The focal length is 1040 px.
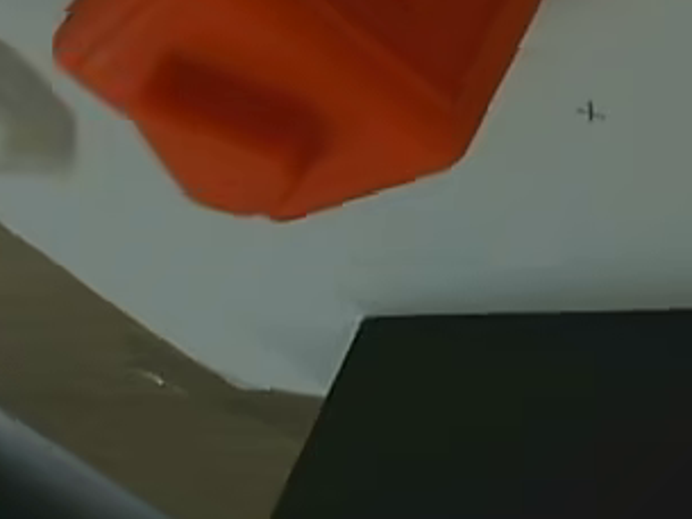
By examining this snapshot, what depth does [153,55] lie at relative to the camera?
0.121 m

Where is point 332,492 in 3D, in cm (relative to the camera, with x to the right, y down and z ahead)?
(-0.4, 5.6, 24.4)

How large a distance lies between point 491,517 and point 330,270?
0.082 m

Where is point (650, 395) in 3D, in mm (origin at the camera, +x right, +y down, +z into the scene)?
(60, 27, 199)

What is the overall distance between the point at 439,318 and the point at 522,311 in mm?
26

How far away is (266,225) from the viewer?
25.5 cm

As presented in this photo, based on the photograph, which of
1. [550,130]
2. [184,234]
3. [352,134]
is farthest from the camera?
[184,234]

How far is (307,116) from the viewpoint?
12.0 centimetres

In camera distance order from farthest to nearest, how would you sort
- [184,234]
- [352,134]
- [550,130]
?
[184,234] → [550,130] → [352,134]

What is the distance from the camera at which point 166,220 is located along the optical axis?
278 millimetres

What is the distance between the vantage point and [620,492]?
0.620 ft

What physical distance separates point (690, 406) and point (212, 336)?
0.633 feet

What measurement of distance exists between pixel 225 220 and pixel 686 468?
132mm

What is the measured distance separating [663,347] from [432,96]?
110 mm

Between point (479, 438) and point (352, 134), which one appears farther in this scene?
point (479, 438)

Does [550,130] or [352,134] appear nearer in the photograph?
[352,134]

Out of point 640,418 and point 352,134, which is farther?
point 640,418

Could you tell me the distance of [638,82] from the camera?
155 millimetres

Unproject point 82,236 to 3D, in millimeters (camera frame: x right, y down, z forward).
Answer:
(-83, -7, 319)

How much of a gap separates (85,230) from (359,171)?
20.4cm

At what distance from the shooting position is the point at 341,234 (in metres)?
0.243

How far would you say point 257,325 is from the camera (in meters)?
0.319

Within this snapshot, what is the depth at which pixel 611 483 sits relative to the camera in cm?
19.1
